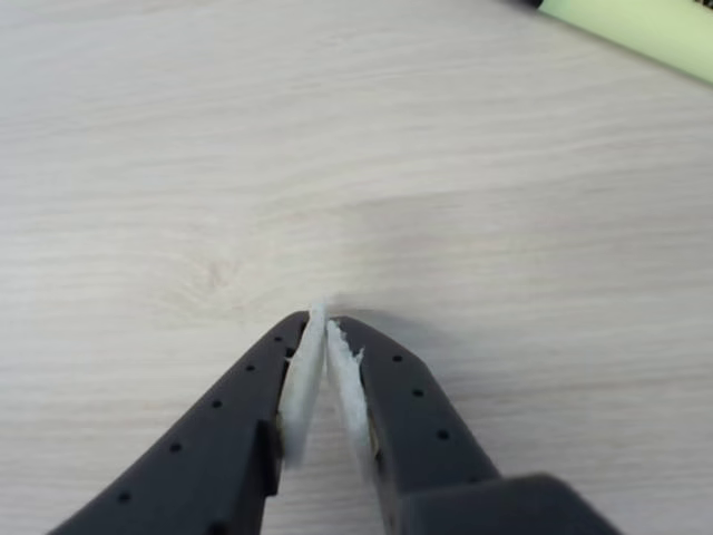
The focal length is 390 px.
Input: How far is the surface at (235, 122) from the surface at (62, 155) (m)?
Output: 0.069
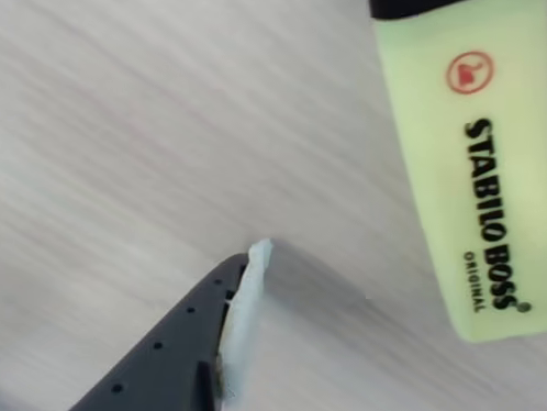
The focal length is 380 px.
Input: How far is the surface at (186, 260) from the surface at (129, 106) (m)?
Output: 0.050
